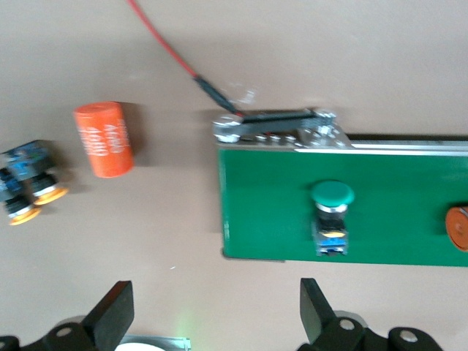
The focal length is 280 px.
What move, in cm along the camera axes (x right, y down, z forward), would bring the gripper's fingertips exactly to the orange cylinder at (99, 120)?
(-13.7, -12.5, 14.0)
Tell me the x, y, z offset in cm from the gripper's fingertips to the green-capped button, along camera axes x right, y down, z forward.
(10.6, -4.7, 12.7)
